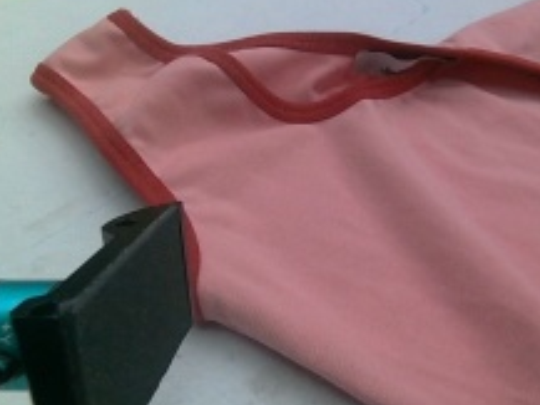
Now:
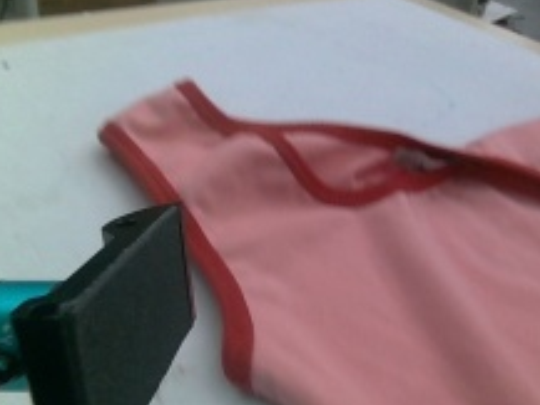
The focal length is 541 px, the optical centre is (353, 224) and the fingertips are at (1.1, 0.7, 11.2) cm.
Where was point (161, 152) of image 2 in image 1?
[97, 88]
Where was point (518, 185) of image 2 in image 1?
[499, 77]
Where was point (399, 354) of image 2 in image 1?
[370, 263]
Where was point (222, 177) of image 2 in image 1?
[164, 105]
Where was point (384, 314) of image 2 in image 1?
[352, 224]
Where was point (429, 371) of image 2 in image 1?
[404, 277]
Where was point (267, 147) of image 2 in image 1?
[211, 67]
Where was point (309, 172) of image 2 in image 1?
[263, 89]
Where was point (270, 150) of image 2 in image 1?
[214, 70]
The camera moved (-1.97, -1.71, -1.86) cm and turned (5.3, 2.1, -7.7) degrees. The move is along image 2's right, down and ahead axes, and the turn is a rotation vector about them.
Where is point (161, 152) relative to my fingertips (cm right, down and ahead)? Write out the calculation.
Same point in image 1: (97, 88)
Lens distortion: small
Corrected for the turn = (97, 88) rotated by (-5.3, -2.1, 7.7) degrees = (96, 104)
Shift in x = 96 - 161 = -65 px
Pixels from centre = 96 - 353 = -257 px
Depth = (focal length · move right - pixels from centre · move ahead) / shift = (541 · (-1.97) - (-257) · (-1.86)) / (-65) = (-1065.77 - 478.02) / (-65) = -1543.79 / (-65) = 23.8 cm
Right of the camera = (x - centre x) · depth / focal length = (161 - 353) · 23.8 / 541 = -8.4 cm
Down from the camera = (y - centre y) · depth / focal length = (152 - 224) · 23.8 / 541 = -3.2 cm
Offset = (right, down, depth) - fingertips = (-8.4, -3.2, 23.8) - (1.1, 0.7, 11.2) = (-9.5, -3.9, 12.6) cm
Between the fingers? no
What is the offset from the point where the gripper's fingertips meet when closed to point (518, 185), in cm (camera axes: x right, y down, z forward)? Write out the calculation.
Same point in image 1: (499, 77)
Lens distortion: small
Corrected for the turn = (499, 77) rotated by (-5.3, -2.1, 7.7) degrees = (490, 149)
Shift in y = 149 - 185 = -36 px
Pixels from centre = 149 - 224 = -75 px
Depth = (focal length · move down - pixels from centre · move ahead) / shift = (541 · (-1.71) - (-75) · (-1.86)) / (-36) = (-925.11 - 139.5) / (-36) = -1064.61 / (-36) = 29.6 cm
Right of the camera = (x - centre x) · depth / focal length = (518 - 353) · 29.6 / 541 = 9.0 cm
Down from the camera = (y - centre y) · depth / focal length = (185 - 224) · 29.6 / 541 = -2.1 cm
Offset = (right, down, depth) - fingertips = (9.0, -2.1, 29.6) - (1.1, 0.7, 11.2) = (7.9, -2.8, 18.4) cm
Between the fingers? no
